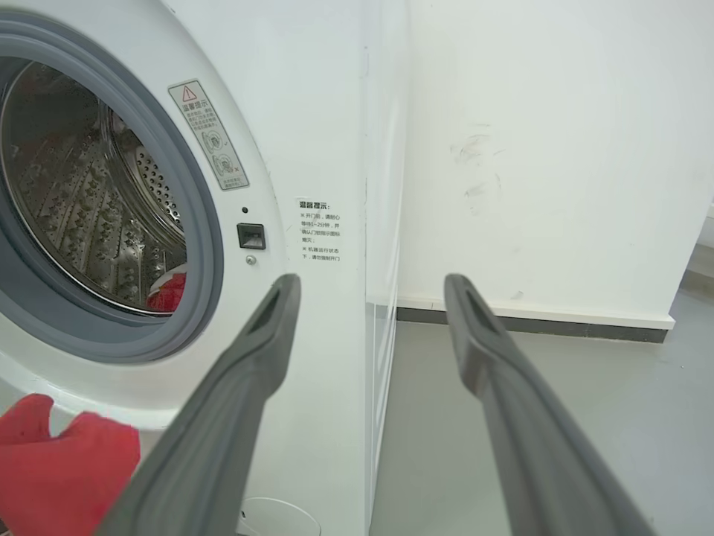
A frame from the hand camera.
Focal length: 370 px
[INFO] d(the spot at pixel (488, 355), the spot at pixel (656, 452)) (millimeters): 820
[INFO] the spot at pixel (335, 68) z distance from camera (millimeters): 224
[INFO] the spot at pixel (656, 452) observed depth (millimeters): 634
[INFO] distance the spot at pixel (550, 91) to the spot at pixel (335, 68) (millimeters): 686
